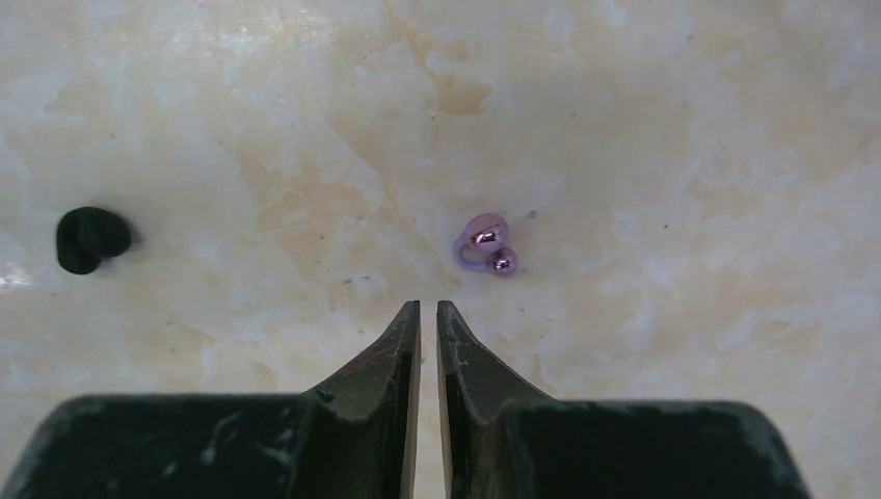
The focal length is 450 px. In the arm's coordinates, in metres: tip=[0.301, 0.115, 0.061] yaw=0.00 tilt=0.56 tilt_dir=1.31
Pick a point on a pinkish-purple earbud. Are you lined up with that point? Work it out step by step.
Pinkish-purple earbud: pixel (481, 241)
Spot straight below the gripper: (412, 264)
Error right in the image: about 0.028 m
Error up in the image: about 0.010 m
Image right, in the arm's axes = (cos(yaw), sin(yaw)) = (cos(0.00), sin(0.00)) = (1.000, 0.000)
Image up, in the arm's axes = (-sin(yaw), cos(yaw)) = (0.000, 1.000)
Move = error right * image right + error up * image up = 0.028 * (1.000, 0.000) + 0.010 * (0.000, 1.000) = (0.028, 0.010) m
Target = tip + move = (0.301, 0.115) + (0.028, 0.010) = (0.329, 0.125) m
Length of the move = sqrt(0.028^2 + 0.010^2) = 0.030 m
Lined up (within 0.02 m)? 0.030 >= 0.02, so no
